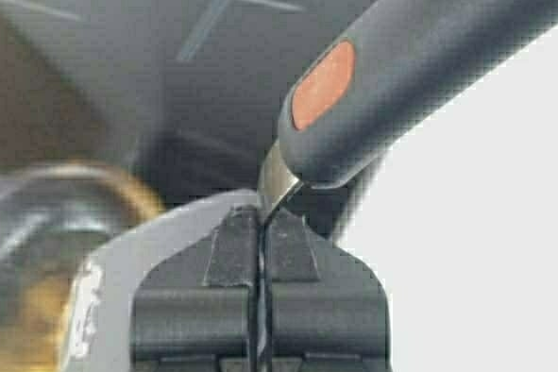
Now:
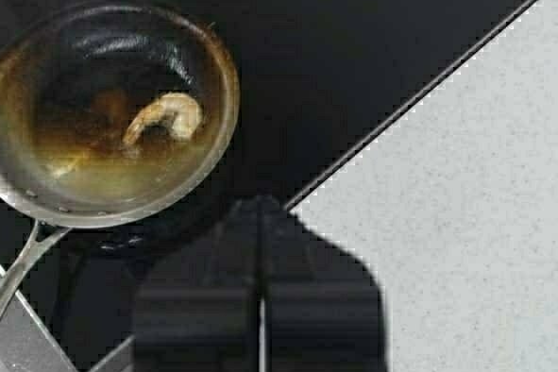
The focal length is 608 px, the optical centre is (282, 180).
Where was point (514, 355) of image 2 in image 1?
out of view
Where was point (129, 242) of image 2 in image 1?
out of view
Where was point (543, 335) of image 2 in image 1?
out of view
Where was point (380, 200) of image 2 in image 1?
[406, 312]
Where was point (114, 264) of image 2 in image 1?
out of view
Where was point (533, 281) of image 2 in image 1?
out of view
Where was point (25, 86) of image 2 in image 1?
out of view
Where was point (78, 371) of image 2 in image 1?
out of view
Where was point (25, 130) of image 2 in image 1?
out of view
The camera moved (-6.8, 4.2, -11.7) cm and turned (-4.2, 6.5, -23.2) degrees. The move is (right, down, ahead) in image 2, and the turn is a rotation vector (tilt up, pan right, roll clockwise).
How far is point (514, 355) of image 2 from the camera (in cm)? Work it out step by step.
Same point in image 1: out of view, so can't triangulate
Depth ≈ 38.5 cm
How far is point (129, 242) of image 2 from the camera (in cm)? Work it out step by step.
Same point in image 1: out of view, so can't triangulate
Depth ≈ 41.7 cm
